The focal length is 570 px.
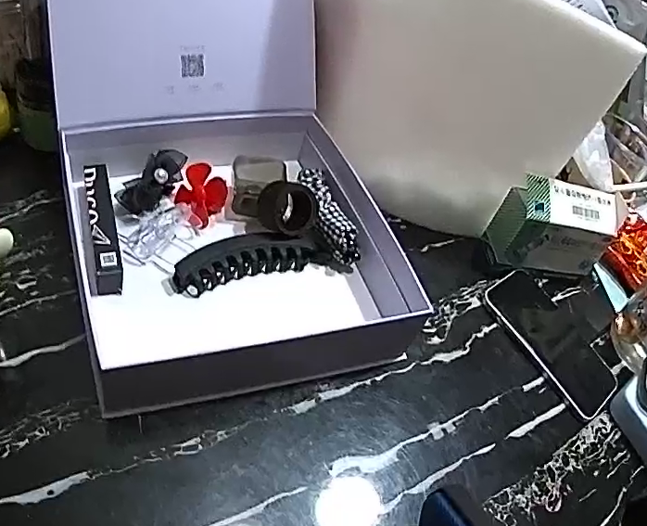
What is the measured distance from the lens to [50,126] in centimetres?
44.5

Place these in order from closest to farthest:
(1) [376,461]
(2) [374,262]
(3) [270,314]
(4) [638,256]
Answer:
(1) [376,461] → (3) [270,314] → (2) [374,262] → (4) [638,256]

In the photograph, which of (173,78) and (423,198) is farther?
(423,198)

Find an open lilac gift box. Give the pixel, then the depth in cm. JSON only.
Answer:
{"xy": [259, 343], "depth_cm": 33.0}

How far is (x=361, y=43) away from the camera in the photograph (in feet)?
1.487

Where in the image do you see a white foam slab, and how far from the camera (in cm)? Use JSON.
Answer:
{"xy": [453, 102], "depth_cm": 44.9}

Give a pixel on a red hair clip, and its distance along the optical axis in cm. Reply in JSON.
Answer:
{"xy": [200, 195], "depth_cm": 44.2}

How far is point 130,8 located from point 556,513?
0.502 metres

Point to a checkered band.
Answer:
[328, 223]

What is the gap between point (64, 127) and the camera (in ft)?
1.343

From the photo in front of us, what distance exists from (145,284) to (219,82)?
182mm

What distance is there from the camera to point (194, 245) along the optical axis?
1.435 ft

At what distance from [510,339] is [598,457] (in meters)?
0.127

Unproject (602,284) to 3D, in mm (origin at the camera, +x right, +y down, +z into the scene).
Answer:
(304, 15, 561)

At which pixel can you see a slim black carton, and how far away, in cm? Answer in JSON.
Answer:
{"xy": [103, 243], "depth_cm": 38.3}

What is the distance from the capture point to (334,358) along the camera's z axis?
1.253 feet

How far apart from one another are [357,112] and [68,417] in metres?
0.342

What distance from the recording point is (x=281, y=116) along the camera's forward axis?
19.38 inches

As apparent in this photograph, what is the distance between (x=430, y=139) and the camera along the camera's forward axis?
476mm

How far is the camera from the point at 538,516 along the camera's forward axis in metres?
0.370

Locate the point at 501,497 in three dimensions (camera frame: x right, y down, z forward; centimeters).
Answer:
(13.6, 16.0, 37.2)
